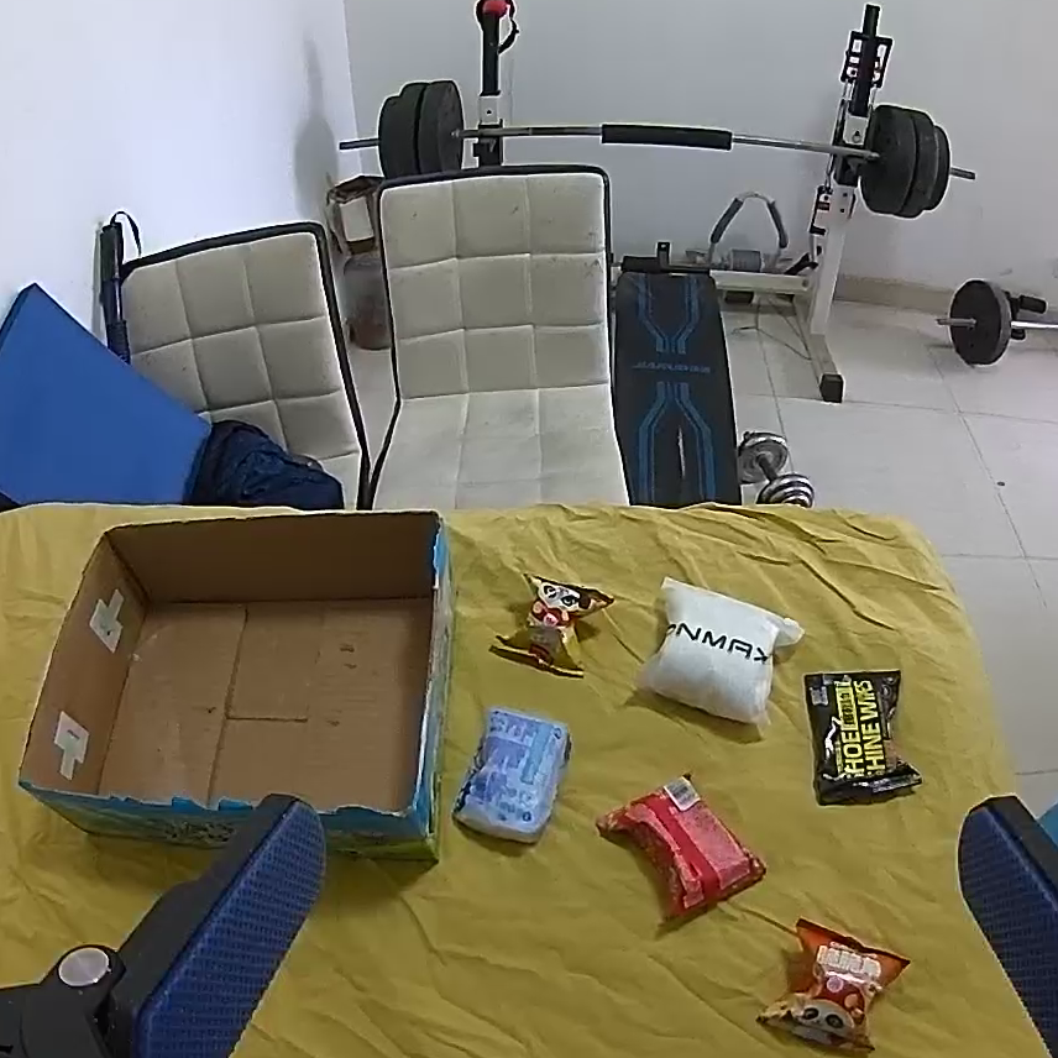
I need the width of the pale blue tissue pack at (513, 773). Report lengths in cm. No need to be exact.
The pale blue tissue pack at (513, 773): about 7 cm.
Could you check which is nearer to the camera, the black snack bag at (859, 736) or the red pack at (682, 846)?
The red pack sits closer.
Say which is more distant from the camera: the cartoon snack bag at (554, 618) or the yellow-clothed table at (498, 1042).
The cartoon snack bag is more distant.
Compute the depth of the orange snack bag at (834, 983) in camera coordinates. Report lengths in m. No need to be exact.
Estimated at 0.43 m.
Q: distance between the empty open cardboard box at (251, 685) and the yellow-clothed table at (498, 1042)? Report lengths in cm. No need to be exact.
Roughly 35 cm in a straight line.
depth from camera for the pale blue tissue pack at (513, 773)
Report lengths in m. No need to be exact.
It's 0.53 m away.
